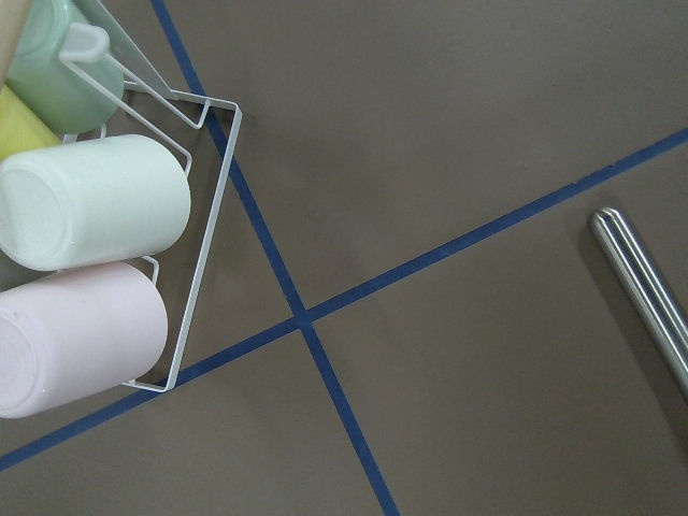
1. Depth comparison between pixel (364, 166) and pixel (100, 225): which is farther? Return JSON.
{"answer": "pixel (364, 166)"}
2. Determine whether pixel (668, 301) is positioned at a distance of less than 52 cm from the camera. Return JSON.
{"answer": true}
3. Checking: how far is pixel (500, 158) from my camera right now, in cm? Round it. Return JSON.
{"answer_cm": 39}
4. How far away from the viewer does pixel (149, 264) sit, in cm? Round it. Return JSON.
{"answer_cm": 39}
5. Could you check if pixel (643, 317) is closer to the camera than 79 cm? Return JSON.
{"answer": true}
